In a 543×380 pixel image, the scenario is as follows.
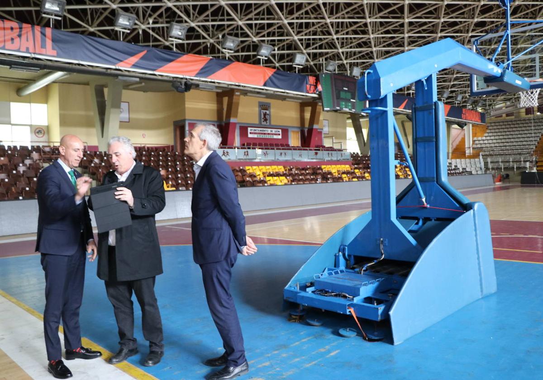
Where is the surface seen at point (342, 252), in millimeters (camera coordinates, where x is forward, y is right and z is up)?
(5062, 813, -709)

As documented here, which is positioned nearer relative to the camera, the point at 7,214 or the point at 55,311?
the point at 55,311

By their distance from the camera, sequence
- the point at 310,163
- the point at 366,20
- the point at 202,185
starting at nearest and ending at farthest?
the point at 202,185 < the point at 366,20 < the point at 310,163

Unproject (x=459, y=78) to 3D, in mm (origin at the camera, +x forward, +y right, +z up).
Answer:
(34094, 14470, 8564)

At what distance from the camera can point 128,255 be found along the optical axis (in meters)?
3.44

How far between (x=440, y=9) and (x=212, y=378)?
21569 millimetres

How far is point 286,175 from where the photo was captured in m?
21.7

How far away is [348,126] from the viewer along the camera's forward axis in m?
43.2

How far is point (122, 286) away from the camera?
11.8 ft

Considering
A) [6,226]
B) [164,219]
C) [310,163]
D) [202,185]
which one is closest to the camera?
[202,185]

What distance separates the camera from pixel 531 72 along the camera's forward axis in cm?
1044

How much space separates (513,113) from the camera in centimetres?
4562

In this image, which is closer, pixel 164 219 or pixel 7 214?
pixel 7 214

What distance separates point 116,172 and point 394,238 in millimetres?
2729

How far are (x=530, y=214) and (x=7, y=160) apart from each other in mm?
16805

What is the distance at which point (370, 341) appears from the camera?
12.7ft

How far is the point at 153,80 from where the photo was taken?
21.4 metres

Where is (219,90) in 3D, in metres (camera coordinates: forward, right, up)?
(23.09, -2.72, 5.17)

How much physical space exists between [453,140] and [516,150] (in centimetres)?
773

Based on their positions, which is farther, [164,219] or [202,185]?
[164,219]

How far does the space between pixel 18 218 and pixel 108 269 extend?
33.4 ft

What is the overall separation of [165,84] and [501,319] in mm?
22888

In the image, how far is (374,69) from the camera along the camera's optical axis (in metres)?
4.18
